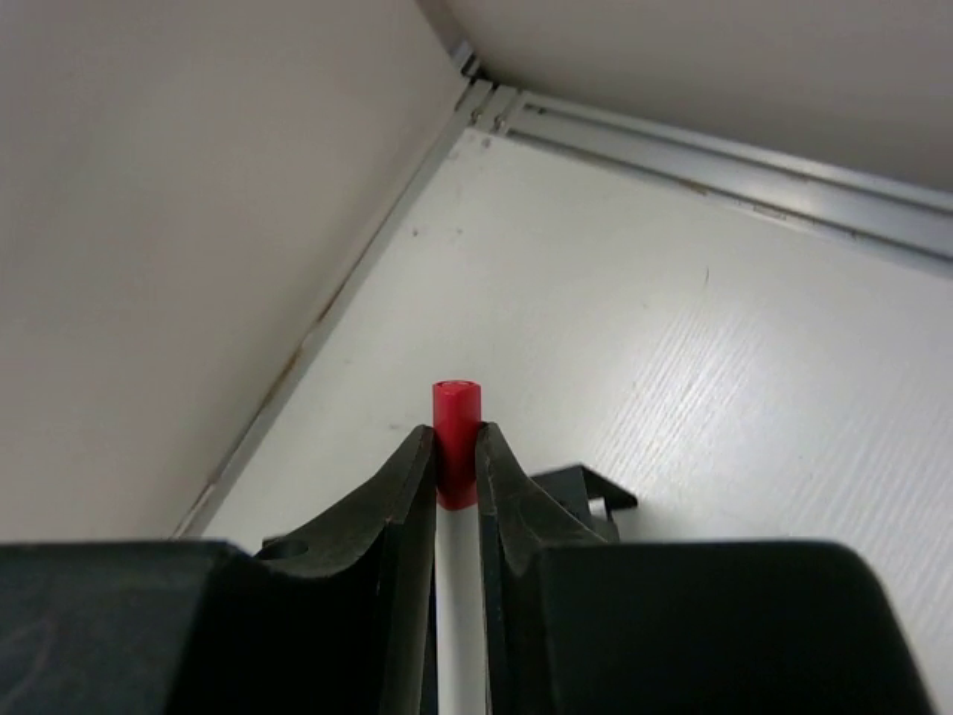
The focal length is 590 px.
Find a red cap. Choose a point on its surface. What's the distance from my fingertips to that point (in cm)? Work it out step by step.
Where the fingertips would meet: pixel (458, 438), depth ≈ 14.9 cm
Red cap: pixel (456, 416), depth ≈ 14.4 cm
Forward = object depth − fingertip depth = 14.4 − 14.9 = -0.5 cm
Right of the fingertips ≈ 0.0 cm
Down from the fingertips ≈ -0.6 cm
Distance = √(forward² + right² + down²) = √((-0.5)² + 0.0² + (-0.6)²) = 0.8 cm
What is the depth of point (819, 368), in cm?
35.2
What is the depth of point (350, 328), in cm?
53.2
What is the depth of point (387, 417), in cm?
48.1
